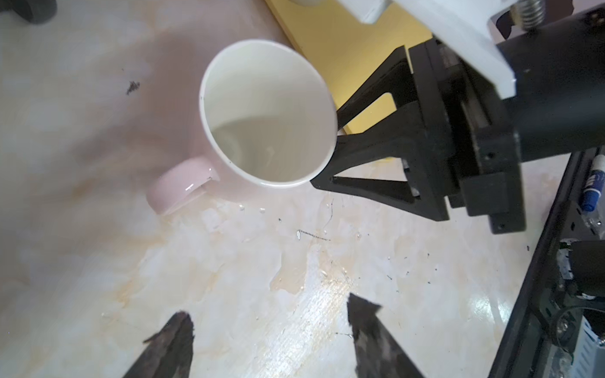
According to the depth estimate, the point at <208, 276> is 0.217 m from the camera.
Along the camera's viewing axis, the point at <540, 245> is 0.424 m out.
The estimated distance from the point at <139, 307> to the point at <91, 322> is 0.028 m.
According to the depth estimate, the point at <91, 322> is 0.178 m from the camera.
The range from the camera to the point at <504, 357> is 0.348 m.
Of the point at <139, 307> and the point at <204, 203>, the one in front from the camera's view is the point at <139, 307>.
